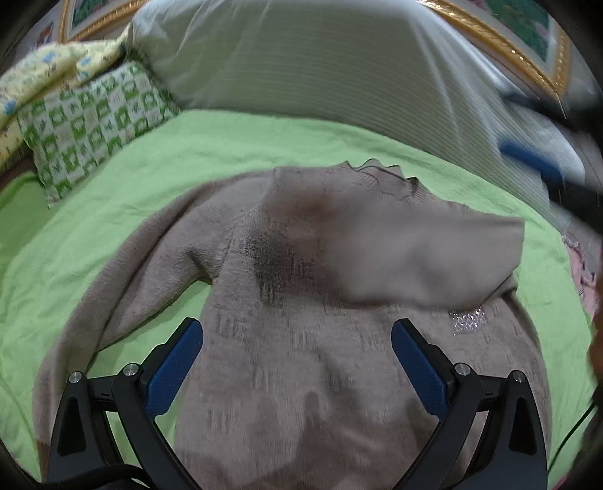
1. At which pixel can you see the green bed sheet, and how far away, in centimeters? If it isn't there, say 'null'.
(x=113, y=211), 24.7 cm
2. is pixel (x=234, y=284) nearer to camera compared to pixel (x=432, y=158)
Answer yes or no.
yes
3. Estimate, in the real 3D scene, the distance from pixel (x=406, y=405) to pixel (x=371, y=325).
8.8 cm
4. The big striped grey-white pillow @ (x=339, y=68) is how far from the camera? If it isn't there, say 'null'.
32.1 cm
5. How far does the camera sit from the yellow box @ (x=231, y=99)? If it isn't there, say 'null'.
null
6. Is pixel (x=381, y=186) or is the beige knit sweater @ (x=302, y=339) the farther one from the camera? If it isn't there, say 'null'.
pixel (x=381, y=186)
